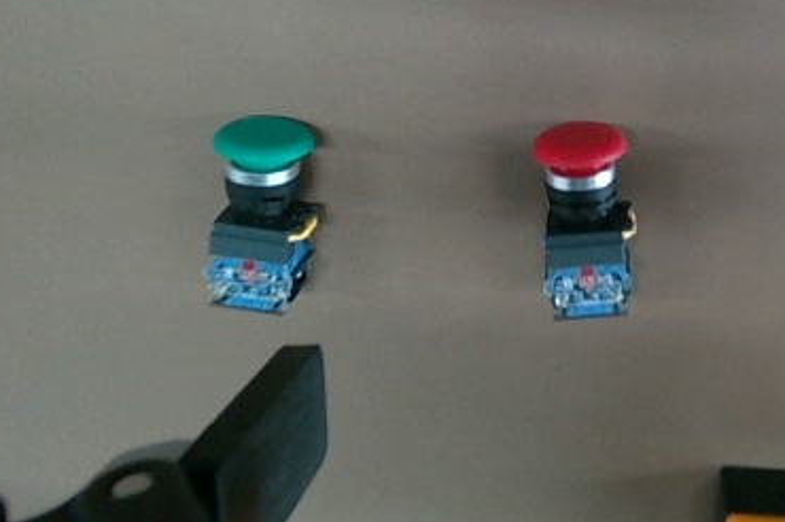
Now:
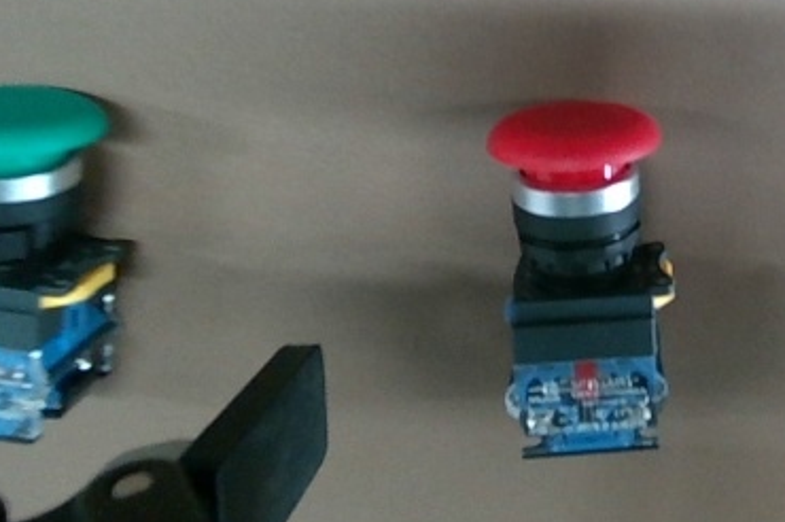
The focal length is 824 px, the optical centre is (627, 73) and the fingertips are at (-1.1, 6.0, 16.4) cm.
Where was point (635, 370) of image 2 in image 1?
[614, 271]
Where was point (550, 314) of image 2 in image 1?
[566, 242]
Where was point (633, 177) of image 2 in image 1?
[611, 167]
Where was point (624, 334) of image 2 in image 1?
[608, 252]
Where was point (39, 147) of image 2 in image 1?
[283, 157]
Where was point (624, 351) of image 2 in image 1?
[608, 261]
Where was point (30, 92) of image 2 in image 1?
[268, 122]
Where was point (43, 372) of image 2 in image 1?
[288, 275]
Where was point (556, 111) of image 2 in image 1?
[568, 130]
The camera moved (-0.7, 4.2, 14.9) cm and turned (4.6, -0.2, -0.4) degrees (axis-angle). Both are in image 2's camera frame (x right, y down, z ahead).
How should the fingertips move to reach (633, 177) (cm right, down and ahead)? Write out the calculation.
Match in image 1: (611, 167)
Lens distortion: small
With the camera's turn undone = (611, 167) rotated by (-4.6, 0.2, 0.4) degrees = (613, 235)
Disparity in y = 235 - 177 = 58 px
Pixels from centre = 235 - 73 = 162 px
Depth = (focal length · move down - pixels from centre · move ahead) / disparity = (824 · 4.2 - 162 · 14.9) / 58 = (3460.8 - 2413.8) / 58 = 1047 / 58 = 18.1 cm
Right of the camera = (x - centre x) · depth / focal length = (633 - 627) · 18.1 / 824 = 0.1 cm
Down from the camera = (y - centre y) · depth / focal length = (177 - 73) · 18.1 / 824 = 2.3 cm
From the fingertips = (right, down, depth) - fingertips = (0.1, 2.3, 18.1) - (-1.1, 6.0, 16.4) = (1.2, -3.7, 1.7) cm
Between the fingers? no
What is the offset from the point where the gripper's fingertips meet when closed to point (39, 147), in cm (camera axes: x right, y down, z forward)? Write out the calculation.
Match in image 1: (283, 157)
Lens distortion: small
With the camera's turn undone = (283, 157) rotated by (-4.6, 0.2, 0.4) degrees = (282, 222)
Disparity in x = 282 - 39 = 243 px
Pixels from centre = 282 - 627 = -345 px
Depth = (focal length · move right - pixels from centre · move ahead) / disparity = (824 · (-0.7) - (-345) · 14.9) / 243 = (-576.8 - (-5140.5)) / 243 = 4563.7 / 243 = 18.8 cm
Right of the camera ≈ -13.6 cm
Down from the camera ≈ 1.7 cm
From the fingertips = (right, down, depth) - fingertips = (-13.6, 1.7, 18.8) - (-1.1, 6.0, 16.4) = (-12.5, -4.3, 2.4) cm
Between the fingers? no
